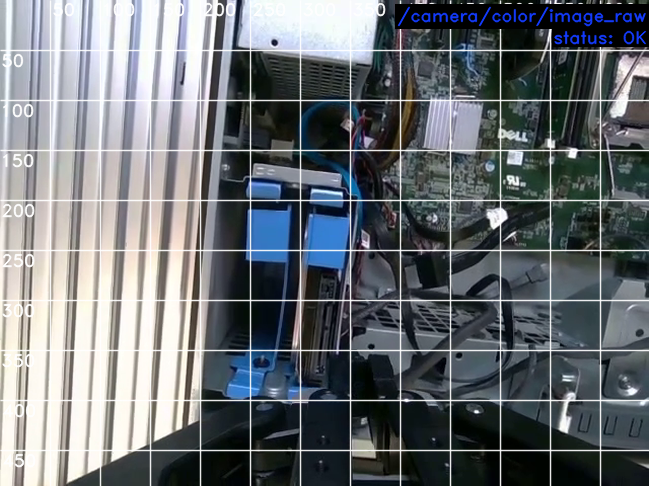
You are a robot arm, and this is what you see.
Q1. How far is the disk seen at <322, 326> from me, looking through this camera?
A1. 21.3 cm.

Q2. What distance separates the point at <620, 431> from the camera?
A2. 28.2 cm.

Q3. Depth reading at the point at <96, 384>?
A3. 37.2 cm.

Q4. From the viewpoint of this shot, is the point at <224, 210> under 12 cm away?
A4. No.

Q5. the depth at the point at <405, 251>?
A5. 33.9 cm.

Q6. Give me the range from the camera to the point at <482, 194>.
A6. 33.8 cm.

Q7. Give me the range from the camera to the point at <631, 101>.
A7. 33.1 cm.

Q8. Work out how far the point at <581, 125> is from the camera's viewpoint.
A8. 32.3 cm.

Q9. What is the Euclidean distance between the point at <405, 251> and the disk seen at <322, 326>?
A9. 14.9 cm.

